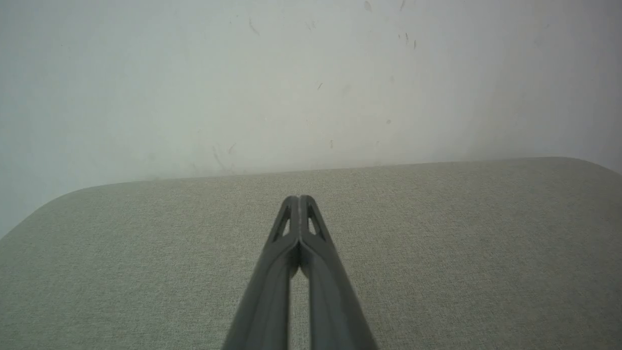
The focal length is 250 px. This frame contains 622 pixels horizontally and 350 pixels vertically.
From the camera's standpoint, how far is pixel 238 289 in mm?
232

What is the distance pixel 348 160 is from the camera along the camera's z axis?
58.9 centimetres

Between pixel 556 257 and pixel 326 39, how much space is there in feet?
1.475

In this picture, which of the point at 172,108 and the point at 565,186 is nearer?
the point at 565,186

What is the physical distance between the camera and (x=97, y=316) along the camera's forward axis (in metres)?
0.216

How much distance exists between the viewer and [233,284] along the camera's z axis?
0.238 metres

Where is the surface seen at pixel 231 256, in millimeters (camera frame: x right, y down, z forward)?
(-87, 89, 267)

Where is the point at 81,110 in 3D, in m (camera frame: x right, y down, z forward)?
(-0.469, -0.132, 0.470)

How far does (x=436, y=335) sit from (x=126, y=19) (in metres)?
0.608

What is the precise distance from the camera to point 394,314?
21.2 centimetres

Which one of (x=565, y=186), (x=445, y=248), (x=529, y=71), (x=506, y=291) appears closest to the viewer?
(x=506, y=291)

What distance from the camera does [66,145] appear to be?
508 millimetres

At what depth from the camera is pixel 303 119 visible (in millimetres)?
522

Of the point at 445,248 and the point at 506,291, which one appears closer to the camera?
the point at 506,291

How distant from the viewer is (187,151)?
544mm

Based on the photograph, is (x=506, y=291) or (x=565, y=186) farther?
(x=565, y=186)

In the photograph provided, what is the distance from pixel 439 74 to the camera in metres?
0.490

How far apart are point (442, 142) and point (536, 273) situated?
393 millimetres

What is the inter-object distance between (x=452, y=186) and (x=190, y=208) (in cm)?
39.5

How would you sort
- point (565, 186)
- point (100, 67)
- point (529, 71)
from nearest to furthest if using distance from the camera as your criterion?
point (565, 186), point (100, 67), point (529, 71)

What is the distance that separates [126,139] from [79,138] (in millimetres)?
103

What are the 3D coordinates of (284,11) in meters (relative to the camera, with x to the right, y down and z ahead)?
(-0.046, -0.280, 0.408)

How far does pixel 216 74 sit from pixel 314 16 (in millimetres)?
208
